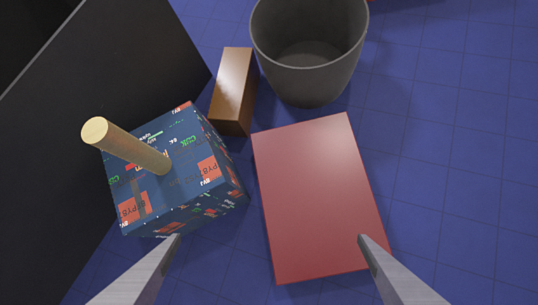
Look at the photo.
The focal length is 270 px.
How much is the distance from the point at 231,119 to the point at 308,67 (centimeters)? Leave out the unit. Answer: 10.2
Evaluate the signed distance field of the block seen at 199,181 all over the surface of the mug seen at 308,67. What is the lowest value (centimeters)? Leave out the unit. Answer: 6.3
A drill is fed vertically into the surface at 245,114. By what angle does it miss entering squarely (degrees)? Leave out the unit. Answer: 90
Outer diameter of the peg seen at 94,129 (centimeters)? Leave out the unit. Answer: 1.4
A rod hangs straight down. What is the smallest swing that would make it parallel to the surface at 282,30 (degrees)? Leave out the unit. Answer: 6
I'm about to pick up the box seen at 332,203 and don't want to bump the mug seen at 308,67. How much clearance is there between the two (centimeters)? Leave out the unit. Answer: 1.9
